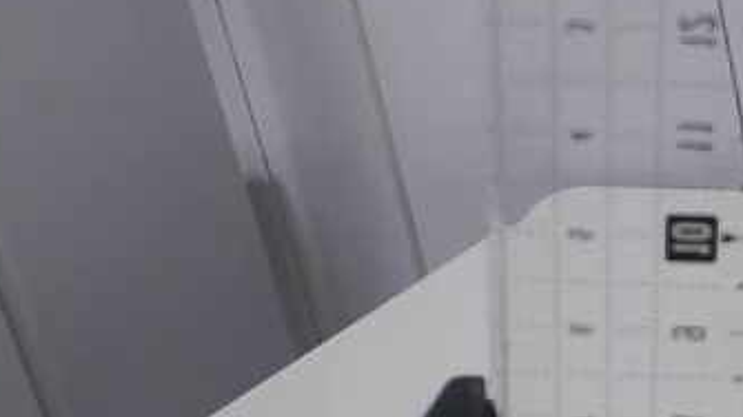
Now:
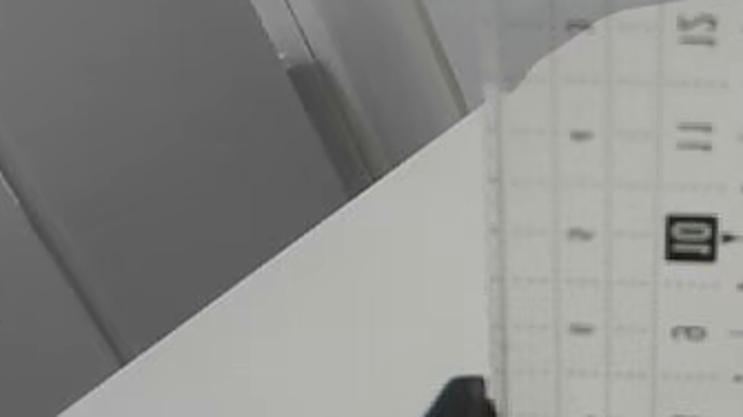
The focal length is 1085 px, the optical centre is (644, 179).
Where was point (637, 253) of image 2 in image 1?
moved
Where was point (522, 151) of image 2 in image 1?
moved
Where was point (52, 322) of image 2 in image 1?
out of view
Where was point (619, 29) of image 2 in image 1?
moved
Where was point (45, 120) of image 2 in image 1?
[28, 222]
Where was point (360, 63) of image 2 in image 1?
[319, 193]
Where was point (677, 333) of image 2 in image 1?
moved
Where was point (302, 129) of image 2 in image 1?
[254, 249]
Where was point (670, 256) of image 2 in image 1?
moved
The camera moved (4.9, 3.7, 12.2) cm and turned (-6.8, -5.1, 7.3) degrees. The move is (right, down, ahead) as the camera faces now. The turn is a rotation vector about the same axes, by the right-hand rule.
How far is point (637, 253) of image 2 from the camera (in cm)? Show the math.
Match in image 1: it moved, so can't triangulate
Estimated depth ~ 10.1 cm
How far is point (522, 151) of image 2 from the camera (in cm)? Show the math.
Match in image 1: it moved, so can't triangulate
Estimated depth ~ 10.1 cm
